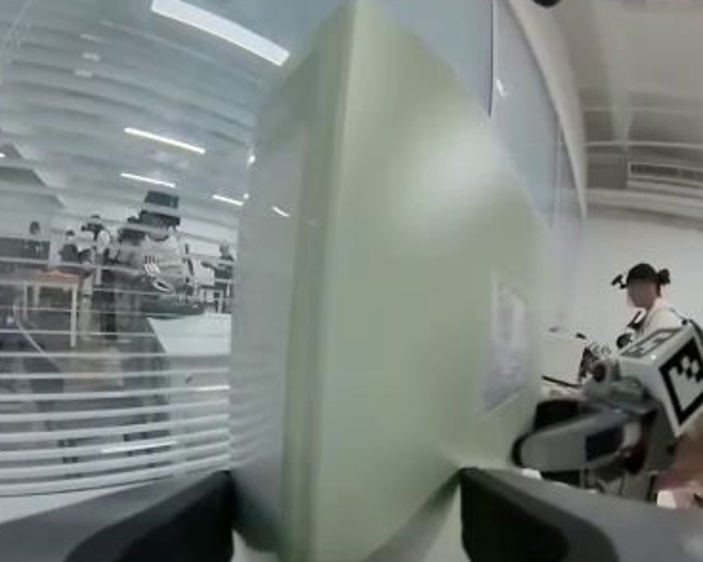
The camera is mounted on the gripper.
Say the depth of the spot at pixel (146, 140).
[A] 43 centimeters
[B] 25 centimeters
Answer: B
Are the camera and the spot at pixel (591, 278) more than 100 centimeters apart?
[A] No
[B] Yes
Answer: B
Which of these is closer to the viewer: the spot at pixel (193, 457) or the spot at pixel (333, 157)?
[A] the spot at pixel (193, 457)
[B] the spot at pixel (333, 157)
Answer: B
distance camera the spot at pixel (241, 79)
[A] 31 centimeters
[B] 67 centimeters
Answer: A
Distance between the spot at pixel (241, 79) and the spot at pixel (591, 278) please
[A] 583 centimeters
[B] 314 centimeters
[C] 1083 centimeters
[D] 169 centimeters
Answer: B
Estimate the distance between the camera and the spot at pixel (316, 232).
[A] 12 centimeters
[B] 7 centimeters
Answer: B
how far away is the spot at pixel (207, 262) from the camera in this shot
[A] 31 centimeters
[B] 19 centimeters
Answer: A
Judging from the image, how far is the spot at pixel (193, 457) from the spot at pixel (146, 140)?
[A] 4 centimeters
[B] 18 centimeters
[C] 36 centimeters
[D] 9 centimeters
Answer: C
